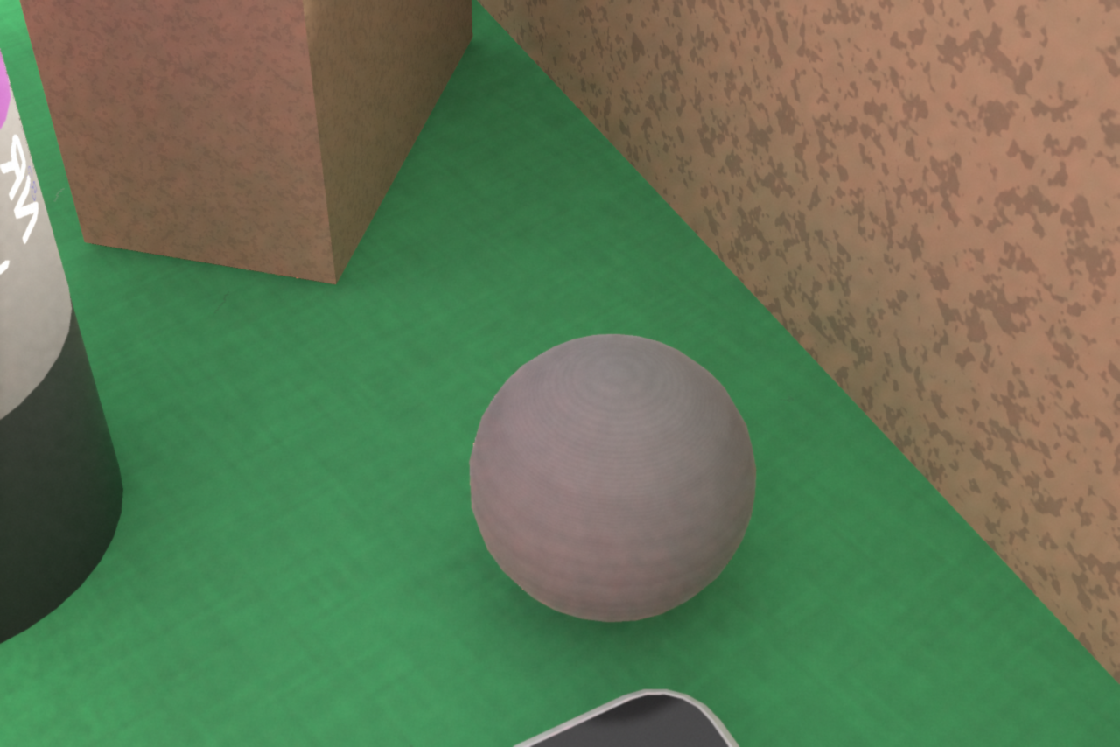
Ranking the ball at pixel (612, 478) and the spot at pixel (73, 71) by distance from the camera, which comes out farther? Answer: The spot at pixel (73, 71) lies farther out.
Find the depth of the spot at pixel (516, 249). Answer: Estimated at 0.287 metres.
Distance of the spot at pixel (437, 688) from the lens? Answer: Estimated at 0.210 metres.
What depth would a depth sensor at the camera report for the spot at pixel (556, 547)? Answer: The camera is 0.195 metres from the spot at pixel (556, 547).
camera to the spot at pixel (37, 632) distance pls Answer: 0.216 metres.
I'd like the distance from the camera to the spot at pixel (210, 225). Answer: Roughly 0.274 metres.
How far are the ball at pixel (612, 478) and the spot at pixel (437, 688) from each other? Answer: About 0.046 metres apart.
